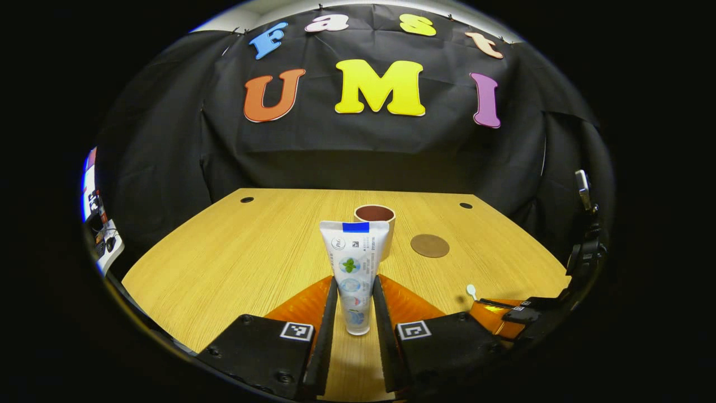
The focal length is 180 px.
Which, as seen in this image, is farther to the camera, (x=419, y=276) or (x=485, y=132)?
(x=485, y=132)

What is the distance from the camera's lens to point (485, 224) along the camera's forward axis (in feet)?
1.414

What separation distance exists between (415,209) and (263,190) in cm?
57.4

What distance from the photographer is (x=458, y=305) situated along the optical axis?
0.207 metres

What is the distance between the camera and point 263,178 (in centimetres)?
65.7

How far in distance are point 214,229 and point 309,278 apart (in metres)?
0.320

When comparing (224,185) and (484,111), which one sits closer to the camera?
(484,111)

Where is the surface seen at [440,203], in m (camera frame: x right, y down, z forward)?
(0.296, -0.010, 0.572)

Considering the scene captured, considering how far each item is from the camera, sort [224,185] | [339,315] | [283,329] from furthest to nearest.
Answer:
[224,185]
[339,315]
[283,329]

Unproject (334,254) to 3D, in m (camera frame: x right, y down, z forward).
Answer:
(-0.015, 0.039, 0.122)

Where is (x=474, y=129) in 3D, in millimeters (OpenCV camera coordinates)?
(458, -334, 518)

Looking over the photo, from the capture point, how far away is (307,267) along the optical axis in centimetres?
29.7

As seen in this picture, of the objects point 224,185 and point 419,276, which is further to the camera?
point 224,185

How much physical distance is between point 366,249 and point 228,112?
2.713 feet

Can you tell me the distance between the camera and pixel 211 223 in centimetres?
39.4

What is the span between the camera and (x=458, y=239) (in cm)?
37.3

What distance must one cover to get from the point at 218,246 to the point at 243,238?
68 mm

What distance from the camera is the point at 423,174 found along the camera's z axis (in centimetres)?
63.4

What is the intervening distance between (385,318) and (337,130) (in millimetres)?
626

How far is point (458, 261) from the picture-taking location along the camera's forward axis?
305mm

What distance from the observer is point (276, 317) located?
7.8 cm

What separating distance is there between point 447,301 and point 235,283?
1.158 feet

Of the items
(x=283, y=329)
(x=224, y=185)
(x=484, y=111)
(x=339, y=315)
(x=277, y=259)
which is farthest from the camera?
(x=224, y=185)
